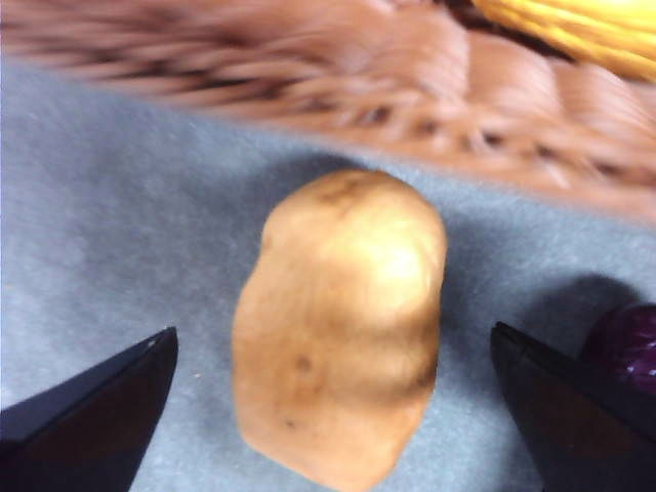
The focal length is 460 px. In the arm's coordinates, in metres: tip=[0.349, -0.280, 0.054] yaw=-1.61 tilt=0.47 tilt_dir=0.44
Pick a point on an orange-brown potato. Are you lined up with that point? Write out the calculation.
Orange-brown potato: at (342, 319)
Going straight down, the gripper lands at: (335, 340)
Gap right in the picture ≈ 0.006 m
Gap up in the picture ≈ 0.008 m
Picture right, in the arm's axes = (cos(yaw), sin(yaw)) = (cos(-1.61), sin(-1.61)) = (-0.039, -0.999)
Picture up, in the arm's axes = (-sin(yaw), cos(yaw)) = (0.999, -0.039)
Move = gap right × picture right + gap up × picture up = 0.006 × (-0.039, -0.999) + 0.008 × (0.999, -0.039) = (0.008, -0.006) m
Goal = tip + move = (0.349, -0.280) + (0.008, -0.006) = (0.357, -0.286) m
Length of the move = √(0.008² + (-0.006)²) = 0.010 m
Lined up (within 0.02 m)? 0.010 < 0.02, so yes
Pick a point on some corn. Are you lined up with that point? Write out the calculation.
Corn: at (573, 25)
Going straight down, the gripper lands at: (335, 340)
Gap right in the picture ≈ 0.071 m
Gap up in the picture ≈ 0.096 m
Picture right, in the arm's axes = (cos(yaw), sin(yaw)) = (cos(-1.61), sin(-1.61)) = (-0.039, -0.999)
Picture up, in the arm's axes = (-sin(yaw), cos(yaw)) = (0.999, -0.039)
Move = gap right × picture right + gap up × picture up = 0.071 × (-0.039, -0.999) + 0.096 × (0.999, -0.039) = (0.093, -0.075) m
Goal = tip + move = (0.349, -0.280) + (0.093, -0.075) = (0.442, -0.355) m
Length of the move = √(0.093² + (-0.075)²) = 0.119 m
Lined up (within 0.02 m)? 0.119 ≥ 0.02, so no
